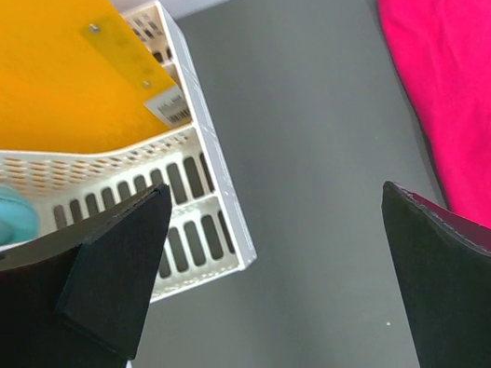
Is the pink t-shirt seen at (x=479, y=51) at a distance of less than 80cm from the tips of the gripper fingers? Reply YES or NO.

YES

What's the camera's distance to the slotted white organiser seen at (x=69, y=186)?

It's roughly 46.6cm from the lens.

Which way, and how far, should the hand shift sideways to be centered on the slotted white organiser?

Estimate: 26.5cm to the left.

